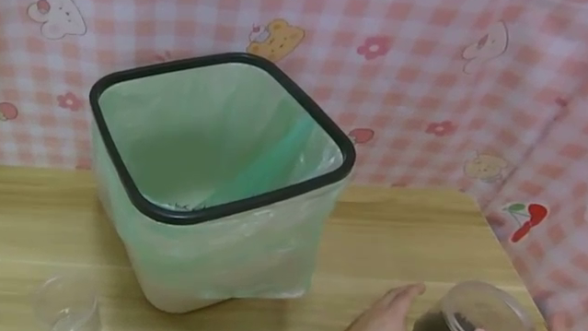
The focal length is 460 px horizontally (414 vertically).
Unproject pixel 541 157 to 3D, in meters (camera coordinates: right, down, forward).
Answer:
(0.307, -0.017, 0.683)

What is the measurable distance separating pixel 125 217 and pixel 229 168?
202 millimetres

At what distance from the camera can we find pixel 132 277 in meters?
0.597

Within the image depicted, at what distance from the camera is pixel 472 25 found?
0.548 m

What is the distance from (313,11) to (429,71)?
175 millimetres

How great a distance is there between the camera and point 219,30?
0.516 metres

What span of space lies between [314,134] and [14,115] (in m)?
0.423

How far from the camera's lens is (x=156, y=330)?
22.28 inches

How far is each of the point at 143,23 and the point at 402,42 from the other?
30.4cm

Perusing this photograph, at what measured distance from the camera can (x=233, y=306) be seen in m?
0.621

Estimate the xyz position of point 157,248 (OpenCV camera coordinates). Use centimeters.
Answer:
(-11.9, 8.2, 40.0)

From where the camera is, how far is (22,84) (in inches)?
21.40

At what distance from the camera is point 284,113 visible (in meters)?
0.537

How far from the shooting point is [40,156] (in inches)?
25.88

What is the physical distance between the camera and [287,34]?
53.7 cm

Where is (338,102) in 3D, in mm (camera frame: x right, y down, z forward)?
(58, -96, 645)
